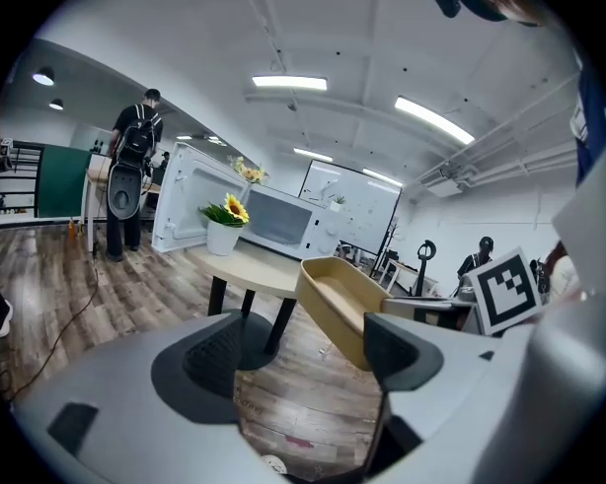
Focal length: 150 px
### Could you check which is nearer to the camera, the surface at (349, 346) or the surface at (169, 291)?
the surface at (349, 346)

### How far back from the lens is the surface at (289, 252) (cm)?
~62.9cm

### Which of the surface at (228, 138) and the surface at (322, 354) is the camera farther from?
the surface at (228, 138)

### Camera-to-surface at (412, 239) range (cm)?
~419.5cm

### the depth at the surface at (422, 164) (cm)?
~307.2cm

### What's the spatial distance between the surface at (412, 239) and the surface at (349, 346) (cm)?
~535.0cm

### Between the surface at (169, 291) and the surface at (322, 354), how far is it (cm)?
~138.2cm

